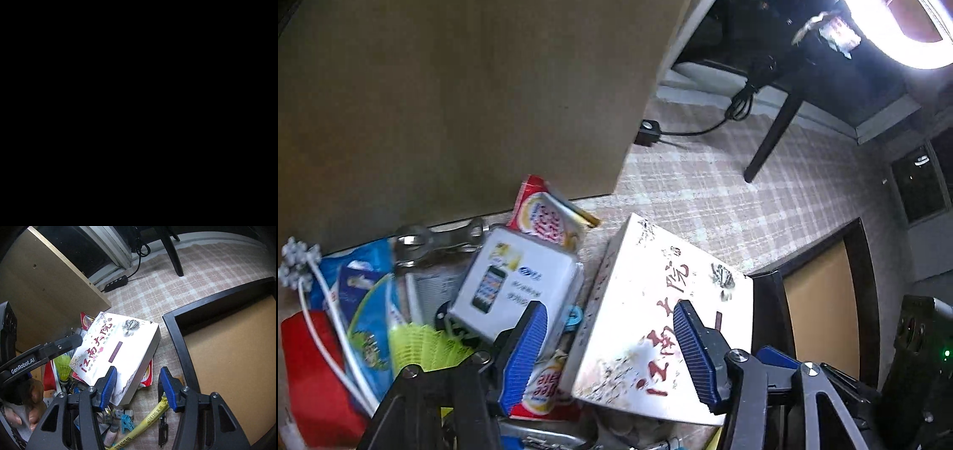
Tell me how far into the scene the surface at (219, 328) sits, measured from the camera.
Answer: approx. 13.7 cm
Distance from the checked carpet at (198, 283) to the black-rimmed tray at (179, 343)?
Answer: approx. 14.8 cm
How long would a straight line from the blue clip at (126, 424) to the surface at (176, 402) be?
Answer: approx. 13.6 cm
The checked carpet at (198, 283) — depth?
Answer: approx. 16.8 cm
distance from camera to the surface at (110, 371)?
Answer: approx. 10.7 cm
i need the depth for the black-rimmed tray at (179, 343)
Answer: approx. 11.9 cm
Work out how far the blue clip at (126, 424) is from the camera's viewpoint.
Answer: approx. 14.3 cm
